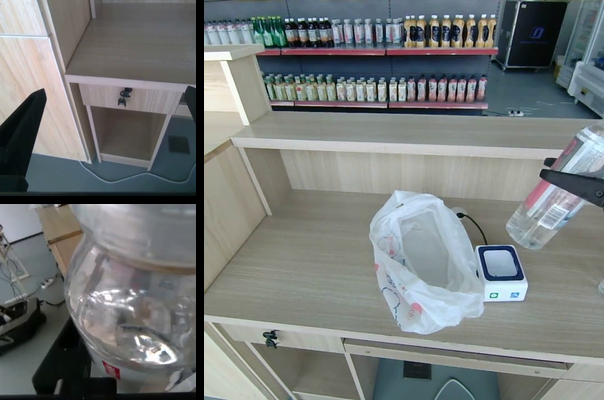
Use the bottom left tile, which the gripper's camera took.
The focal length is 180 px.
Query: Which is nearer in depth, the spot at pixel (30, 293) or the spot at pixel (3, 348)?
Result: the spot at pixel (3, 348)
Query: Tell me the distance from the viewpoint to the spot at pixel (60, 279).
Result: 2.43 m
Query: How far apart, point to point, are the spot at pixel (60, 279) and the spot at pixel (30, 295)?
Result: 0.42 m
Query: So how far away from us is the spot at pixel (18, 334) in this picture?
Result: 1.63 m
